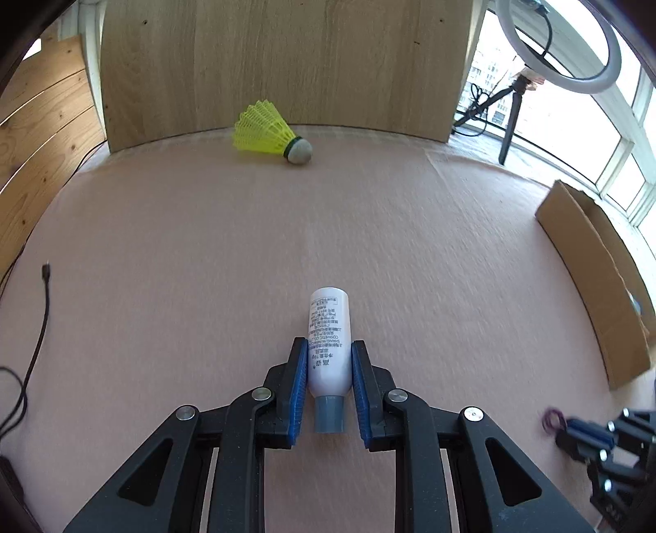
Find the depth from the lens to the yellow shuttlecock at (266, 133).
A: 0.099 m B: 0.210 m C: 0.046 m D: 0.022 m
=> B
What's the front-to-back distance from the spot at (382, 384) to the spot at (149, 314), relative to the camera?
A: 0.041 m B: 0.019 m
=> A
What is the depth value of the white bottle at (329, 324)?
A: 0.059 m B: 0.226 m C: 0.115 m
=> C
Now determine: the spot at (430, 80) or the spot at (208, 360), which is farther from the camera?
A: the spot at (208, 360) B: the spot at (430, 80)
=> B
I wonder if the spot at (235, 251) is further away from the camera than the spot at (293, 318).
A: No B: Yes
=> B
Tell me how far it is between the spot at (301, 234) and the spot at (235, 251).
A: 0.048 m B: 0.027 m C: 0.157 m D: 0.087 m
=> A
